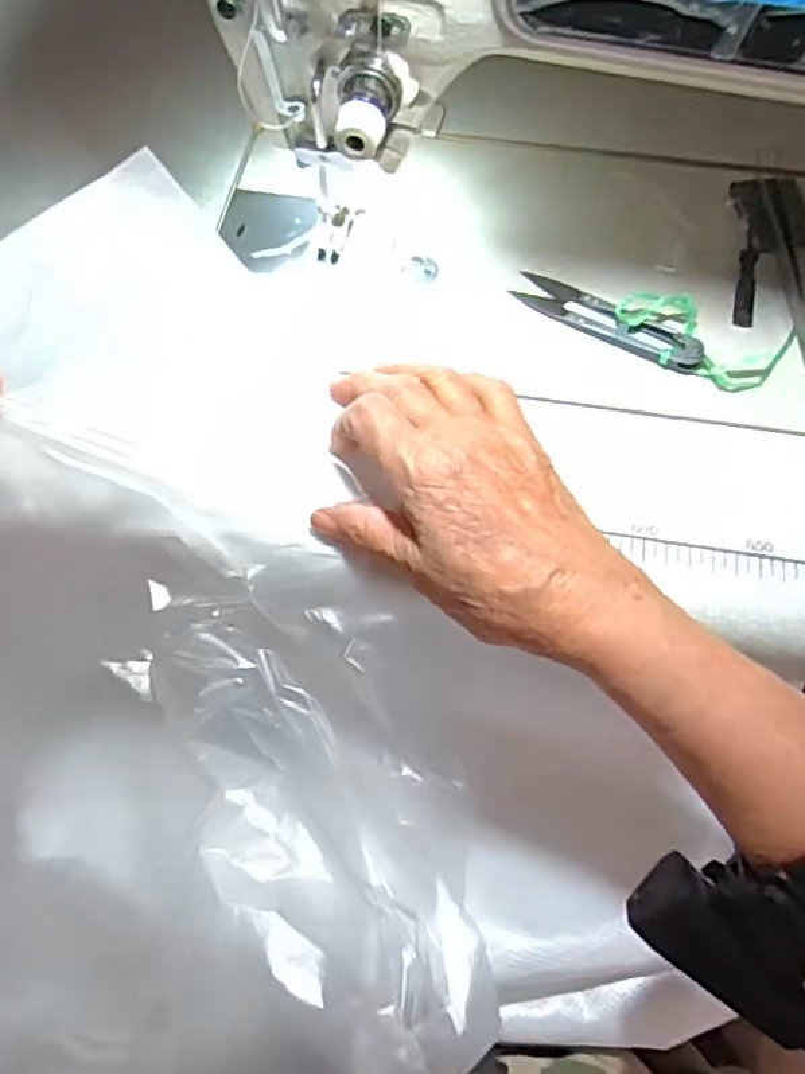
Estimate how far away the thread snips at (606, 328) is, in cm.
39.3
